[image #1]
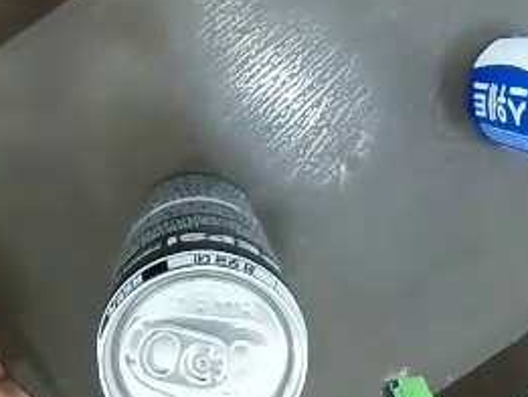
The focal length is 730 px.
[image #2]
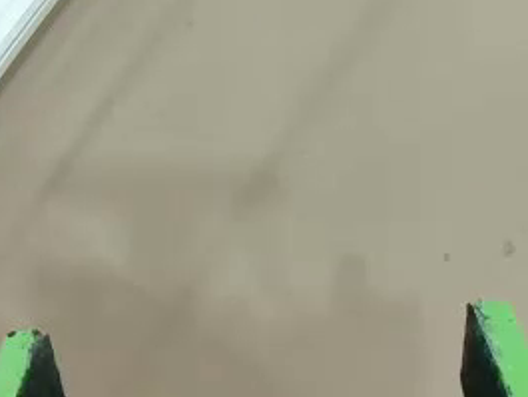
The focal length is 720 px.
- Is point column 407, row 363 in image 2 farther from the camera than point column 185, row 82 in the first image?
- Nope.
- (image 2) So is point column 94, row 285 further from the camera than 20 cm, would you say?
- Yep.
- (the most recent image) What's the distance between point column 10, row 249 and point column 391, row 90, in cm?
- 14.9 cm.
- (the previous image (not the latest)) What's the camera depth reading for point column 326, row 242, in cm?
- 32.3 cm.
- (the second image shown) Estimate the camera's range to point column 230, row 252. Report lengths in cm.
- 25.2 cm.
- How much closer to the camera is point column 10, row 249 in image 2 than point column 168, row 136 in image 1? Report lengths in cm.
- 6.7 cm.
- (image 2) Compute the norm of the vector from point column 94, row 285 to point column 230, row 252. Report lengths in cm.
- 4.9 cm.
